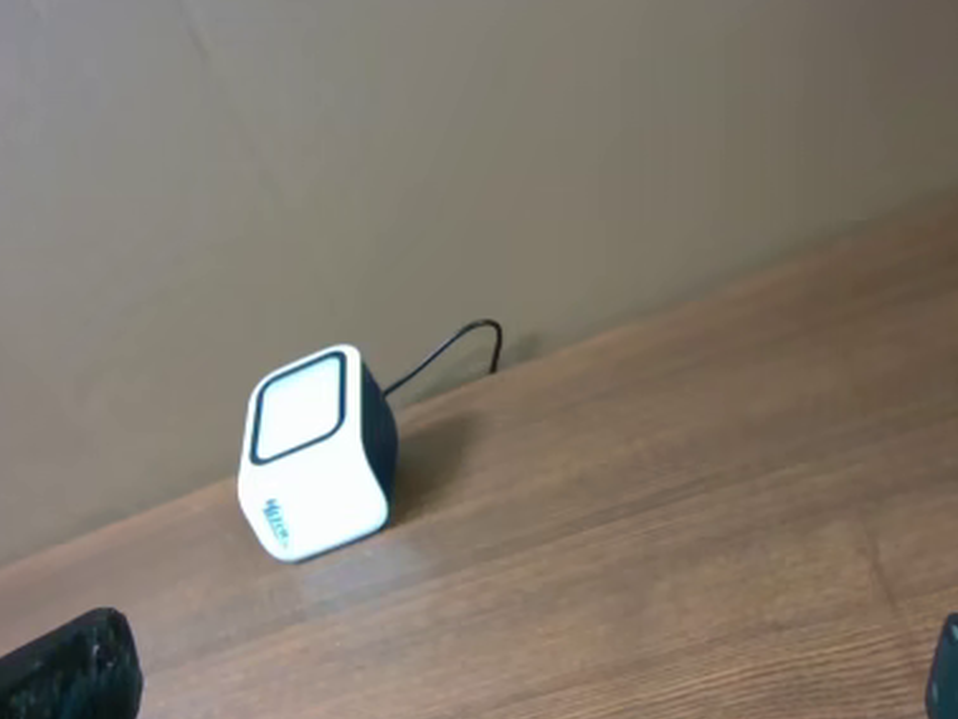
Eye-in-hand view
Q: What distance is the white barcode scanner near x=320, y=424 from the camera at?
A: 52.4 cm
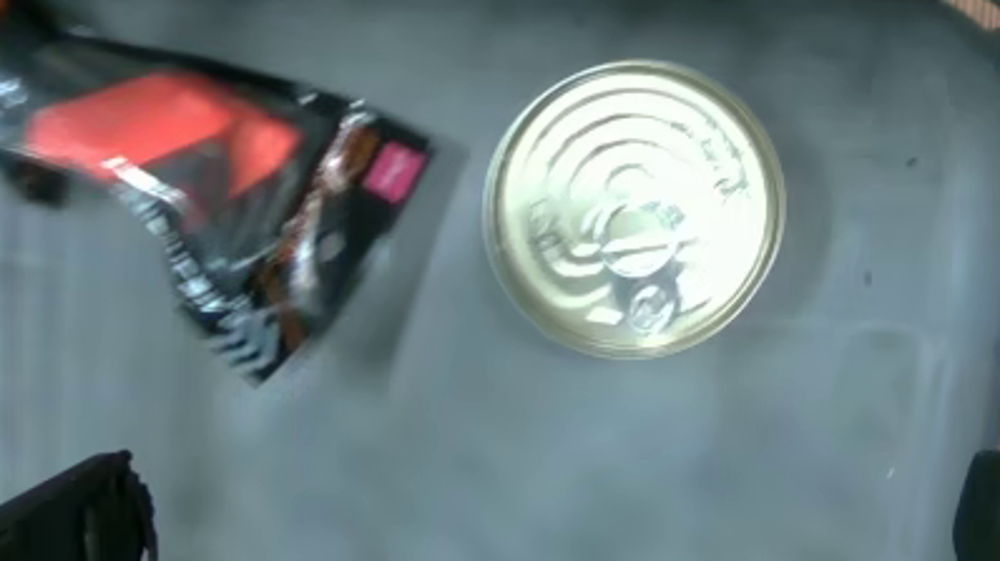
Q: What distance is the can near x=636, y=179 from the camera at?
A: 20.9 cm
